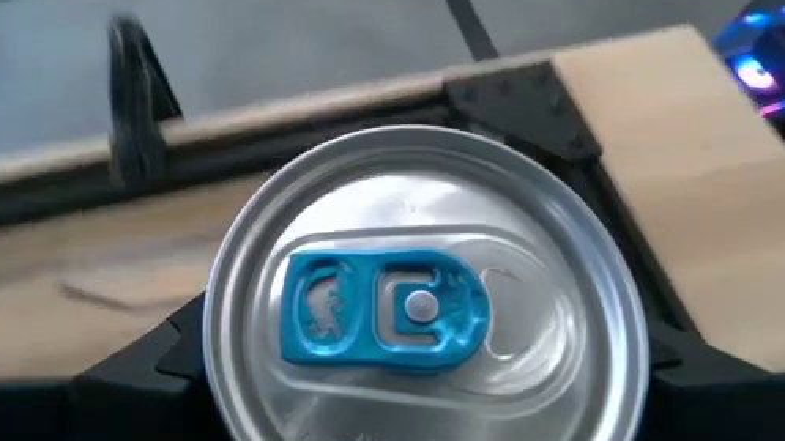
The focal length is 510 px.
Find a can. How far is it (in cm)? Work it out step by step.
Location: (426, 342)
Opposite edges: (205, 298), (637, 298)
Span in pixels = 637 - 205 = 432 px
True span ≈ 5.8 cm
Distance from the camera = focal length · true span / span in pixels = 510 · 5.8 / 432 = 6.8 cm
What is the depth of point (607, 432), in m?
0.062
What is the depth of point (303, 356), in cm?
6.4
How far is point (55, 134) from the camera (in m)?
1.285
